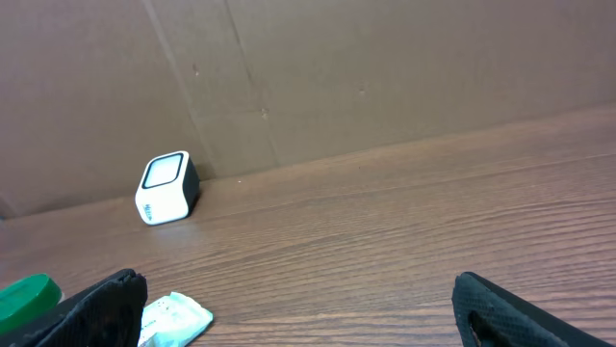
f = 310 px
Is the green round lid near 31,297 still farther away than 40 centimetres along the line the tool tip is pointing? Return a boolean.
False
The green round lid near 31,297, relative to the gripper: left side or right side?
Left
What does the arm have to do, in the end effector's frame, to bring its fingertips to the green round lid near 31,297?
27.6 centimetres left, 17.2 centimetres down, 15.7 centimetres forward
